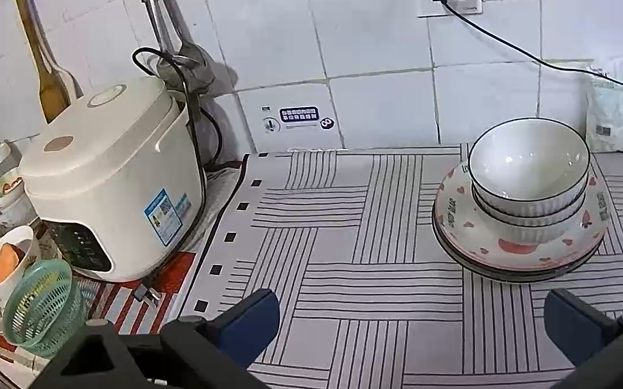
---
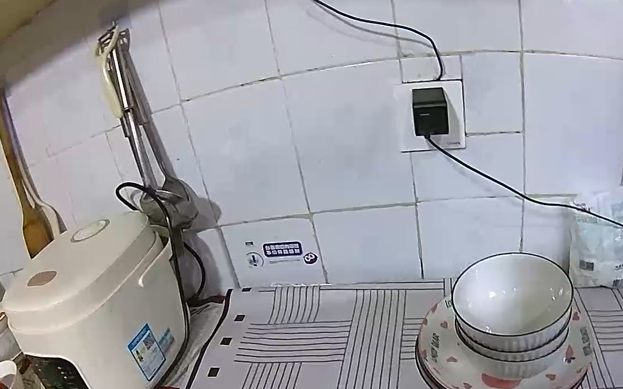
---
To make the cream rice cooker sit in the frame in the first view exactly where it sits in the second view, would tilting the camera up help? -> Yes.
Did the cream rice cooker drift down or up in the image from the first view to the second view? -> Down.
